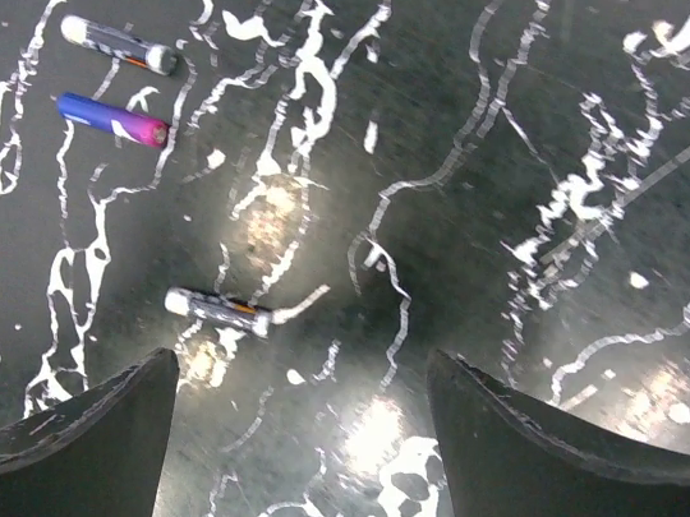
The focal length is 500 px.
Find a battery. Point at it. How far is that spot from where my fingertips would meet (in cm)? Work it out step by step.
Where the fingertips would meet: pixel (303, 363), depth ~ 14.9 cm
Battery: pixel (155, 56), depth ~ 18.2 cm
Ahead = object depth - fingertip depth = 18.2 - 14.9 = 3.3 cm
Right of the fingertips ~ -5.5 cm
Down from the fingertips ~ -10.8 cm
Straight-line distance = sqrt(ahead**2 + right**2 + down**2) = sqrt(3.3**2 + (-5.5)**2 + (-10.8)**2) = 12.6 cm
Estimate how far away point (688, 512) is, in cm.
5.0
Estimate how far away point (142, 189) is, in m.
0.201
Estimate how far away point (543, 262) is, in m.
0.172
